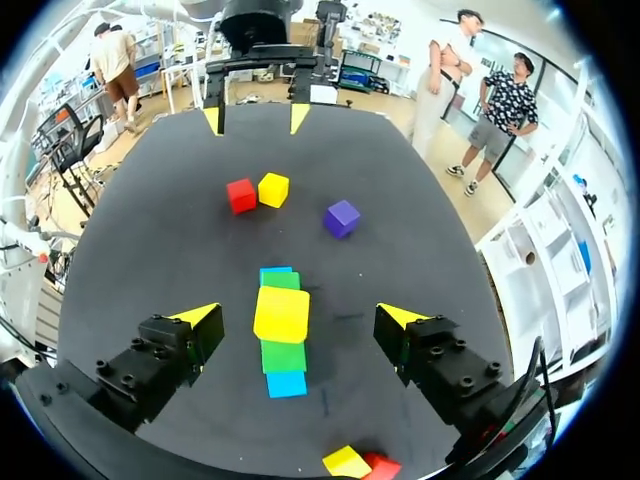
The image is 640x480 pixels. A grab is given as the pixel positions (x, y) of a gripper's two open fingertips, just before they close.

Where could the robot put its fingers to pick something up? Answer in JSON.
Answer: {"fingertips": [[256, 188], [292, 199]]}

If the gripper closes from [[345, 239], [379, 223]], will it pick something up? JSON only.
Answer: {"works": false, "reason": "finger_hits_object"}

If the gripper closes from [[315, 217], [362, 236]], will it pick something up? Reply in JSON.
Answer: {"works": true}

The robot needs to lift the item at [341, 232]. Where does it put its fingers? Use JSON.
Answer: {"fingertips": [[326, 203], [356, 246]]}

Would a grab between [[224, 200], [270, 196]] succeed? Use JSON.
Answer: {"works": false, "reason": "blocked"}

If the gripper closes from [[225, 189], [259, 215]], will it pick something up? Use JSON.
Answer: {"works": true}

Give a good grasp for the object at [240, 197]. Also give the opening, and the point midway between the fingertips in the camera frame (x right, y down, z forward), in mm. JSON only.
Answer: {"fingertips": [[224, 192], [260, 210]], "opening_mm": 65, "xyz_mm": [-87, -44, 270]}

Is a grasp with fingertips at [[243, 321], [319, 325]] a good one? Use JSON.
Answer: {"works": true}

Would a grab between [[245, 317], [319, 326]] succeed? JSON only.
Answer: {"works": true}

